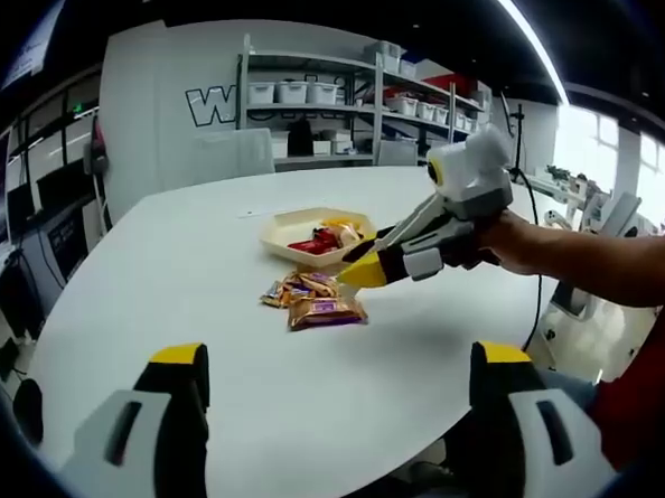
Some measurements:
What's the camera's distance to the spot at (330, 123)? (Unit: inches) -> 109.2
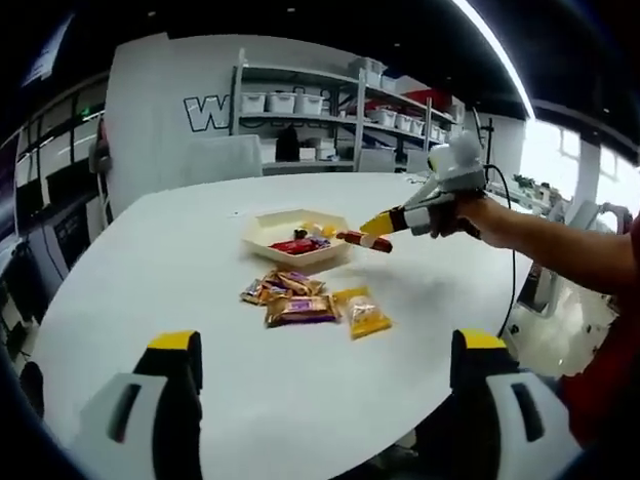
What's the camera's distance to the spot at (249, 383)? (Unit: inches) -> 6.5
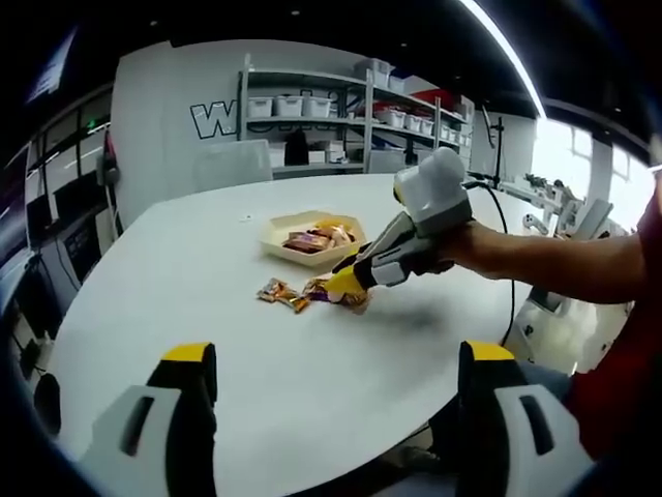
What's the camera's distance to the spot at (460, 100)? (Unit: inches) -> 129.6
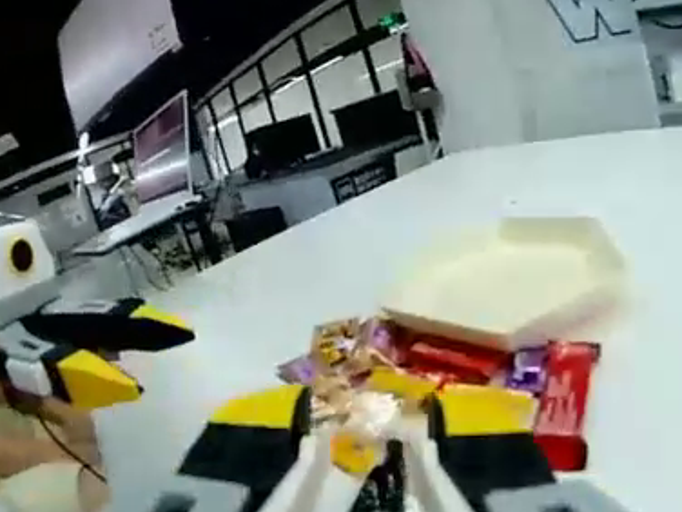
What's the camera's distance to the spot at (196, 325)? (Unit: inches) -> 18.2
